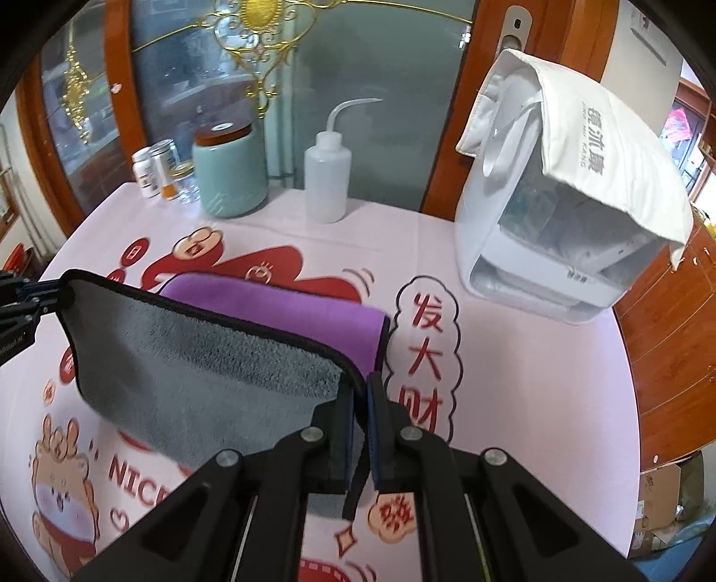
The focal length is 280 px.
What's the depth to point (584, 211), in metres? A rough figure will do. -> 0.20 metres or so.
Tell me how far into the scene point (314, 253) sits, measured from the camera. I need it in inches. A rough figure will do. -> About 14 inches from the camera.
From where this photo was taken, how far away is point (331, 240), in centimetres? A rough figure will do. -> Roughly 36 centimetres.
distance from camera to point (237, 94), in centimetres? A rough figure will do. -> The depth is 32 centimetres.
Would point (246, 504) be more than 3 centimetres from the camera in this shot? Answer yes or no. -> Yes
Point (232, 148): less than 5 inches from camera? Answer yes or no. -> No
